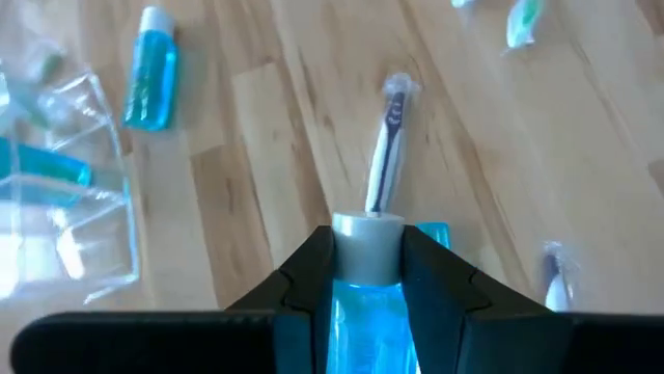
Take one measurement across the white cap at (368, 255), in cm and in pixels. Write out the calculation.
Real size ≈ 2.1 cm
Edges: (368, 212), (368, 285)
Apparent size = 285 - 212 = 73 px
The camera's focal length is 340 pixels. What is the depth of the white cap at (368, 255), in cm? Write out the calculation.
Depth = focal length × real size / apparent size = 340 × 2.1 / 73 = 9.8 cm
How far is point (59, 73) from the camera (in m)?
0.288
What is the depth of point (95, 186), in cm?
25.8
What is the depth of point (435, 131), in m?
0.220
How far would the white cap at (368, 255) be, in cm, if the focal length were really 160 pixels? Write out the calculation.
Depth = focal length × real size / apparent size = 160 × 2.1 / 73 = 4.6 cm
